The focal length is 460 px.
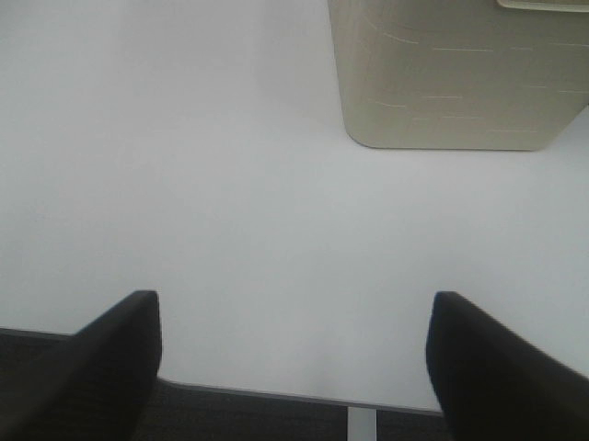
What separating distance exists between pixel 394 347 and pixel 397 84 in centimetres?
20.9

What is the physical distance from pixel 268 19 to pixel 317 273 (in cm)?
33.9

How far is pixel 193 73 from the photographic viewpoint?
1.662ft

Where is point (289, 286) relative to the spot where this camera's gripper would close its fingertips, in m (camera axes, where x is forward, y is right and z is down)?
(0.260, -0.004, 0.036)

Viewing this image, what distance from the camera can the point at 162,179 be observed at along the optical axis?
432 mm

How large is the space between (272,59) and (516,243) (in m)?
0.32

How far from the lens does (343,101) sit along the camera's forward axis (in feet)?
1.47

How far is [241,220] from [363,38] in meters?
0.18

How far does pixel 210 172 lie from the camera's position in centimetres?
43.9

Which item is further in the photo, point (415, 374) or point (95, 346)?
point (415, 374)

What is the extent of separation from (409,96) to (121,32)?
0.35m

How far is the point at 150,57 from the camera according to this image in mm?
514

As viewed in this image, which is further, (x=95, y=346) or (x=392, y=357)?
(x=392, y=357)

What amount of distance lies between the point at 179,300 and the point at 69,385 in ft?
1.00

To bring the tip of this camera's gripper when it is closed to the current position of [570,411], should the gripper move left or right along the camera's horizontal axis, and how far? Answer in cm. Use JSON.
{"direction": "right", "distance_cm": 4.0}

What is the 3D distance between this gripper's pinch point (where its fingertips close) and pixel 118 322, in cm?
4.5

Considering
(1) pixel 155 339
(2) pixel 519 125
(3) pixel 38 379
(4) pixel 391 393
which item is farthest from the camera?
(2) pixel 519 125

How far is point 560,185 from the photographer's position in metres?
0.45

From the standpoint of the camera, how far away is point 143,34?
1.753 feet

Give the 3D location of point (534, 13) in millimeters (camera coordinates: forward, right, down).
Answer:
(315, 162, -130)

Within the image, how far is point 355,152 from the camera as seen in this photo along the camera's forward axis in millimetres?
460

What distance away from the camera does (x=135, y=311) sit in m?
0.10

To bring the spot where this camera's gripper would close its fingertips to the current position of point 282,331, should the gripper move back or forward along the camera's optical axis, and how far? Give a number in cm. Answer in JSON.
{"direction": "forward", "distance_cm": 23.9}

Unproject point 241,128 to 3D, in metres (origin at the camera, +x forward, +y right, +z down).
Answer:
(0.470, -0.054, -0.078)

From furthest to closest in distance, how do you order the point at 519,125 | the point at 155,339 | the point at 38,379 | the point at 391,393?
1. the point at 519,125
2. the point at 391,393
3. the point at 155,339
4. the point at 38,379

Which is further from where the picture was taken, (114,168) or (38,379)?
(114,168)

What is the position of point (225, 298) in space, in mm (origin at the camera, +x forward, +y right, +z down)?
(372, -55, 76)
